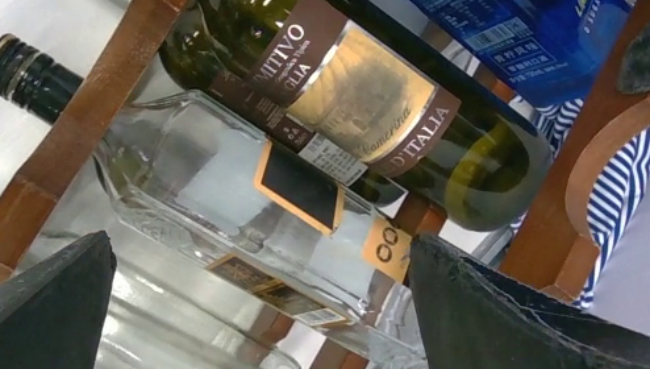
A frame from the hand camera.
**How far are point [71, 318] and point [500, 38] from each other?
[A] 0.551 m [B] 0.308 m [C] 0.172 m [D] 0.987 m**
[B] 0.308 m

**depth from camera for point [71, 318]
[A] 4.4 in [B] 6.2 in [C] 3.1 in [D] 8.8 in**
[A] 4.4 in

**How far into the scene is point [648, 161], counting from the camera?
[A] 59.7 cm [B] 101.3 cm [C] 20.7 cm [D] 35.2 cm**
[A] 59.7 cm

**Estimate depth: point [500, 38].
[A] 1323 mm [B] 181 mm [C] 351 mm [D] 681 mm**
[C] 351 mm

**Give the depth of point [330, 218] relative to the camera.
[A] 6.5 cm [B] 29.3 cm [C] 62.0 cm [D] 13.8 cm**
[B] 29.3 cm

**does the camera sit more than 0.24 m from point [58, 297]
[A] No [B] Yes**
[A] No

